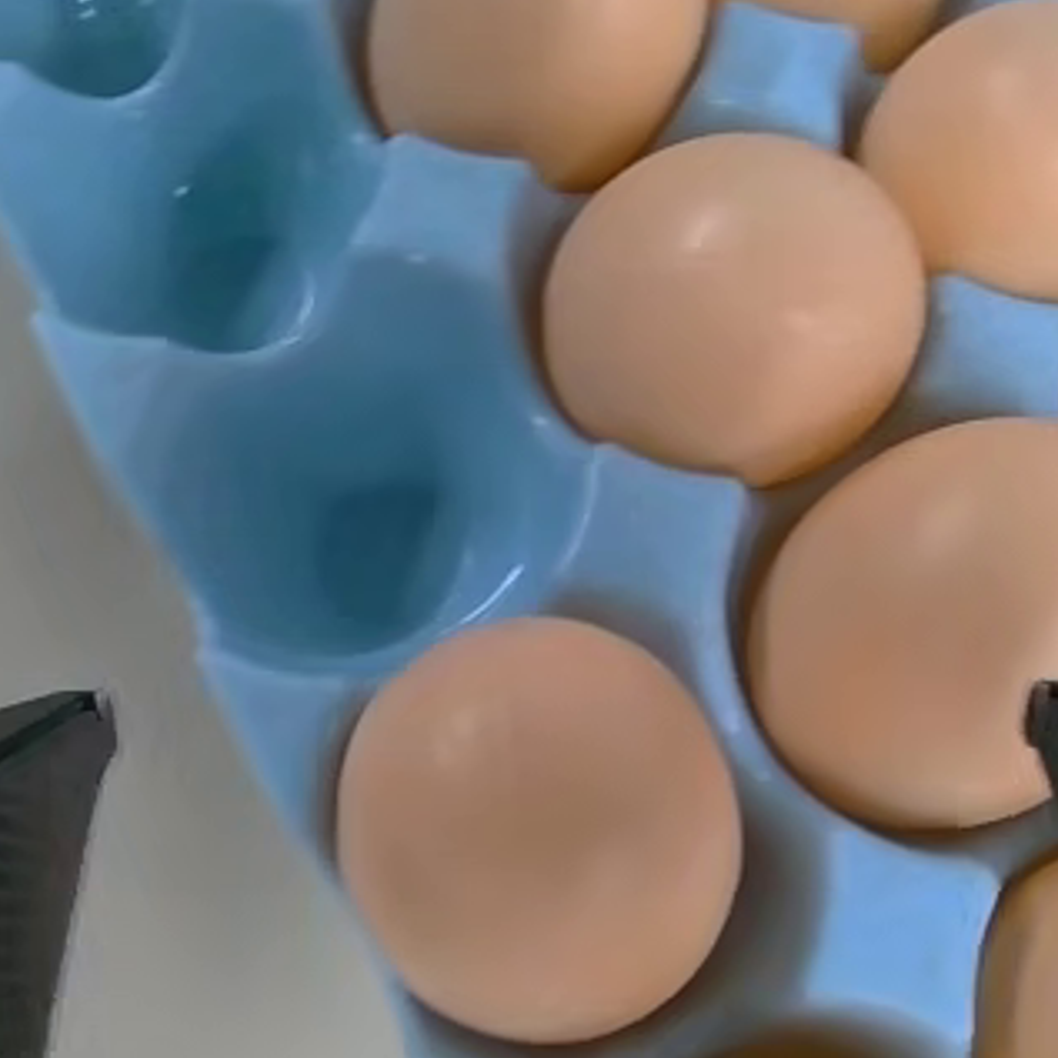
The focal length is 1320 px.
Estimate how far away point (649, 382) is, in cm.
13.6
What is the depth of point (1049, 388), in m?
0.143
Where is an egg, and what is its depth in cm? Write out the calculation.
Pixel: (539, 822)
Edges: (445, 640), (636, 1022)
Apparent size = √((636 − 445)² + (1022 − 640)²) = 427 px
Actual size ≈ 3.8 cm
Distance = focal length × actual size ÷ apparent size = 1320 × 3.8 ÷ 427 = 11.7 cm
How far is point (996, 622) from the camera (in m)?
0.118
